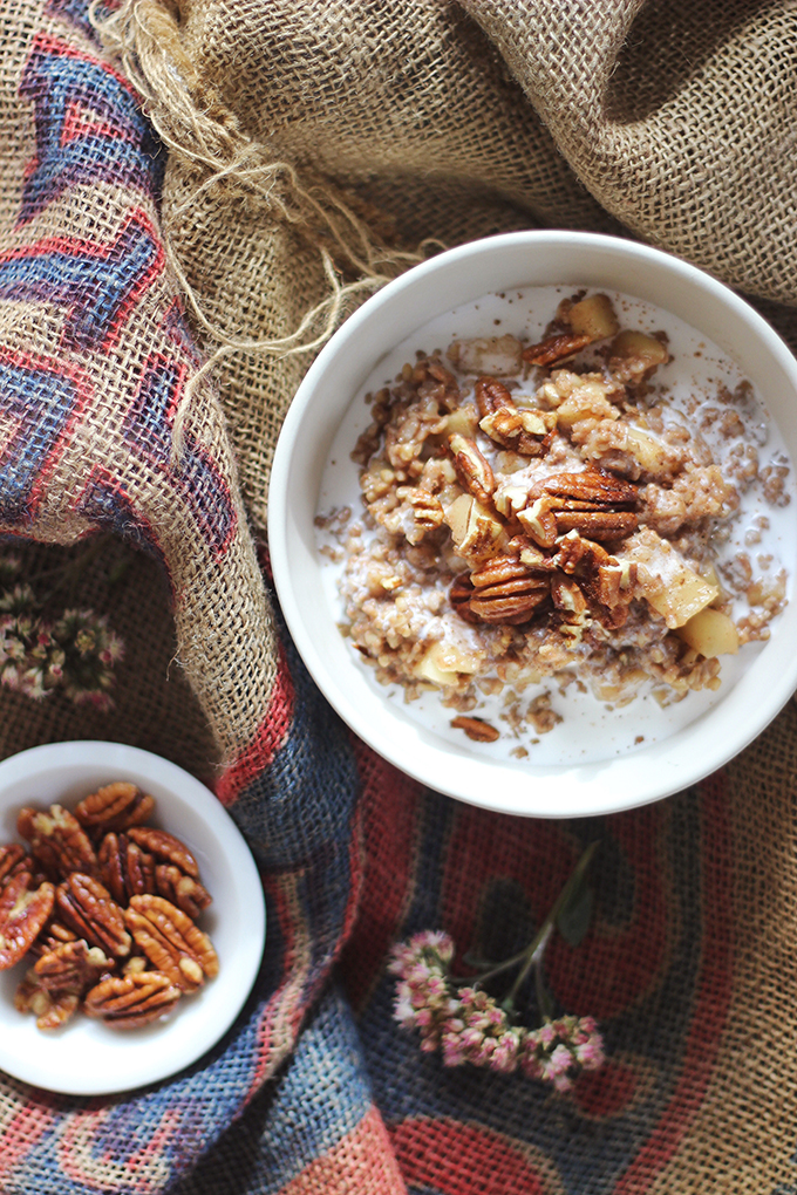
The pecan on plate seen at (x=588, y=503) — how wide is it in reality in cm?
1.7cm.
What is the real-world size of the pecan on plate seen at (x=588, y=503) at its longest in cm?
2.9cm.
Work out how far the green flower stem seen at (x=539, y=937) is from the camera's viewpoint. Measure in cm.
49.3cm.
Which has the larger distance to the camera, the pecan on plate seen at (x=588, y=503) or the flower cluster seen at (x=483, y=1019)?
The flower cluster.
